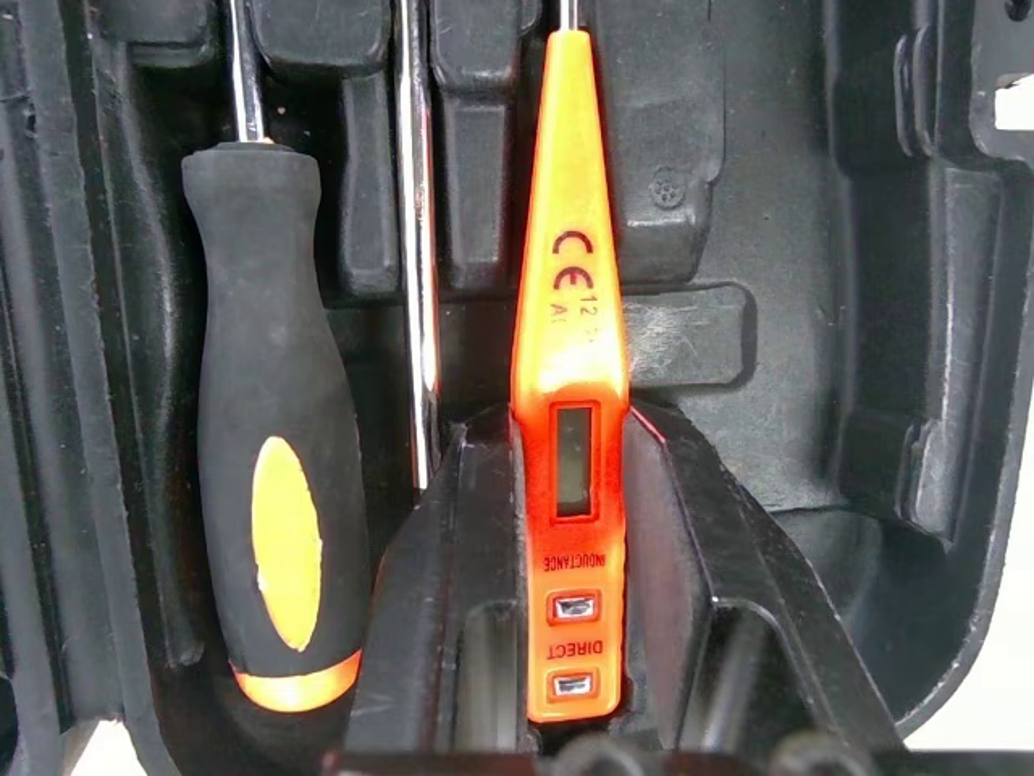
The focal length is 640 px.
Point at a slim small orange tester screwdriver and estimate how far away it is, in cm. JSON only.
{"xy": [569, 380], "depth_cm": 9.0}
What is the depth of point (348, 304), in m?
0.098
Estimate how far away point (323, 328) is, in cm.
9.1
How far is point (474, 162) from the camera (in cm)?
9.3
